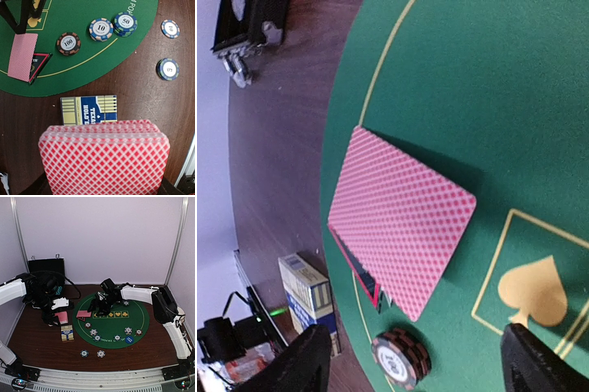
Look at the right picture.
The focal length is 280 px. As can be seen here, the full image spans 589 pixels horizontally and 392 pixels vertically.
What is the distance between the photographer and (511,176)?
3.63 inches

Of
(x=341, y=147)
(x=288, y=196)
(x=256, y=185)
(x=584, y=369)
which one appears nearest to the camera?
(x=584, y=369)

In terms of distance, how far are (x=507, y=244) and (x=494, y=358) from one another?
6.0 centimetres

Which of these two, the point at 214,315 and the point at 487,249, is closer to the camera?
the point at 487,249

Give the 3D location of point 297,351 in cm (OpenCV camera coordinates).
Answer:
(-3.1, 4.8, 7.4)

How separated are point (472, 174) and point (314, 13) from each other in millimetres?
175

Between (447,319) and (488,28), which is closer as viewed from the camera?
(488,28)

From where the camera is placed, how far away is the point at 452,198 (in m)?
0.10

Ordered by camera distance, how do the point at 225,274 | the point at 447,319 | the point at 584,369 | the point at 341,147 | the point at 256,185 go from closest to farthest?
the point at 584,369 → the point at 447,319 → the point at 341,147 → the point at 256,185 → the point at 225,274

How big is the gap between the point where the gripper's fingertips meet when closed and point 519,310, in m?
0.04

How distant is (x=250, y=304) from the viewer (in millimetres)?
519

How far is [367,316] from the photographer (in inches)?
7.18

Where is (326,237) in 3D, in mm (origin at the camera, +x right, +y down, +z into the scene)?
(-50, 31, 202)

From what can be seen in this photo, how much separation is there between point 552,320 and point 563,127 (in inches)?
2.82

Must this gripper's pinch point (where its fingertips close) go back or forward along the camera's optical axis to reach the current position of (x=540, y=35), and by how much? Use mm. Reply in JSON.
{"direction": "back", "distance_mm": 20}

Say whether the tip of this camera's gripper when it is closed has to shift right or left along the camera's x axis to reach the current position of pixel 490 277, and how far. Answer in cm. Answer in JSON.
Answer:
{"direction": "right", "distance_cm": 3.2}

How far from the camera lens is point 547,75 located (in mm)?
75

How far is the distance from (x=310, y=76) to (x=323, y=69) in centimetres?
2.0

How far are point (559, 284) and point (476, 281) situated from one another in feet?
0.12

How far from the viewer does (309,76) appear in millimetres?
189

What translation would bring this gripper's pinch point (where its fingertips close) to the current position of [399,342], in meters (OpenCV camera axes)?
(-0.005, 0.031, 0.053)

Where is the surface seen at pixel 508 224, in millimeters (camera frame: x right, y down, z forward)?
(43, 11, 96)

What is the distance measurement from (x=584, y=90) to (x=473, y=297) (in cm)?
9.4

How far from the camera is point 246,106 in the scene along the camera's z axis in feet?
1.08

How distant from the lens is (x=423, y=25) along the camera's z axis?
0.11m

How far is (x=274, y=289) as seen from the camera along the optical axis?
376 millimetres
